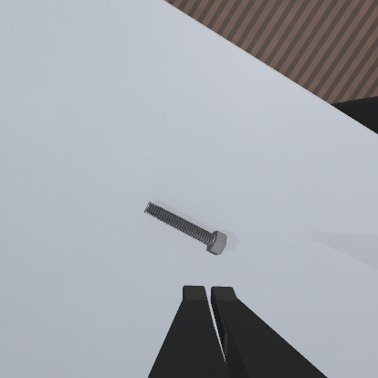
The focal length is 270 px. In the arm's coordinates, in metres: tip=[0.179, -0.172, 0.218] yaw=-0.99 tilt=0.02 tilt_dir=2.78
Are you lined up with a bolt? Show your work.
Bolt: at (191, 228)
Going straight down, the gripper lands at: (189, 207)
Gap right in the picture ~ 0.001 m
Gap up in the picture ~ -0.015 m
Picture right, in the arm's axes = (cos(yaw), sin(yaw)) = (cos(-0.99), sin(-0.99)) = (0.549, -0.836)
Picture up, in the arm's axes = (-sin(yaw), cos(yaw)) = (0.836, 0.549)
Move = gap right * picture right + gap up * picture up = 0.001 * (0.549, -0.836) + (-0.015) * (0.836, 0.549) = (-0.012, -0.009) m
Goal = tip + move = (0.179, -0.172) + (-0.012, -0.009) = (0.167, -0.181) m
Distance to move = sqrt((-0.012)**2 + (-0.009)**2) = 0.015 m
Lined up (within 0.02 m)? 0.015 < 0.02, so yes
